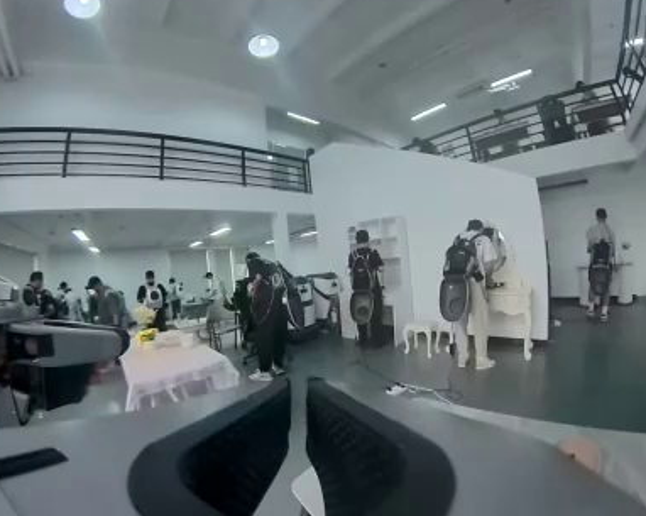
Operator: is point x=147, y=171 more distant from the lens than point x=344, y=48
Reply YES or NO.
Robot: NO
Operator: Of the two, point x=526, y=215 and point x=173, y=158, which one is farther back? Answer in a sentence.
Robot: Measured from the camera, the farther of point x=526, y=215 and point x=173, y=158 is point x=173, y=158.
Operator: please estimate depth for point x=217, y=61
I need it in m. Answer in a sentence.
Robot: The distance from the camera to point x=217, y=61 is 3.95 m.
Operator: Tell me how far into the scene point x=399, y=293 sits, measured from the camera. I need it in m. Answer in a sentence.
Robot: The camera depth at point x=399, y=293 is 3.69 m.
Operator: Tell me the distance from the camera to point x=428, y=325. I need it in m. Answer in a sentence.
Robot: In this image, the depth of point x=428, y=325 is roughly 2.98 m.
